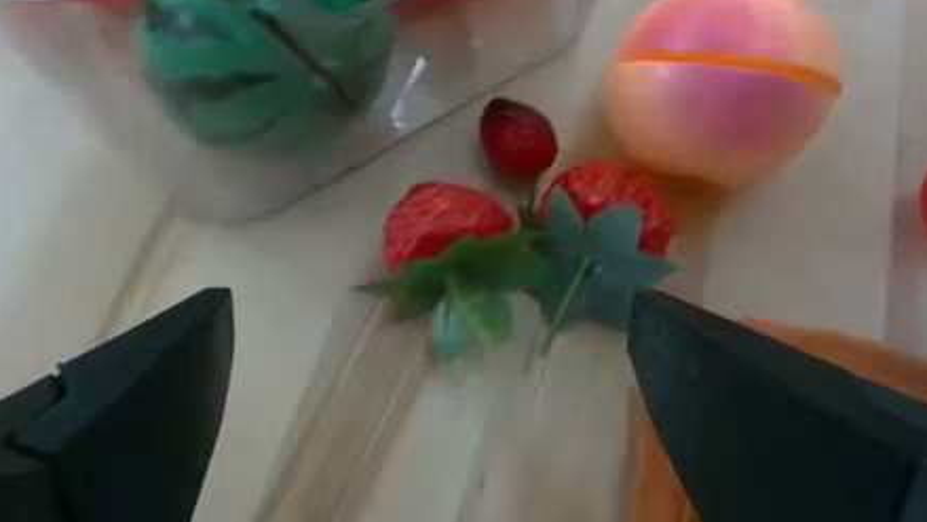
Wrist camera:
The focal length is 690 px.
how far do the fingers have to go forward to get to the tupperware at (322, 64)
Something like 67 millimeters.
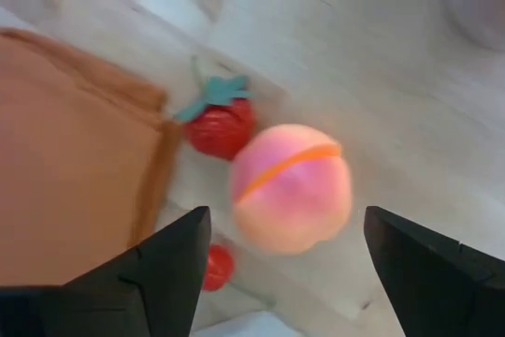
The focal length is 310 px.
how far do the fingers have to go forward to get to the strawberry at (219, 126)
Something like 31 millimeters.
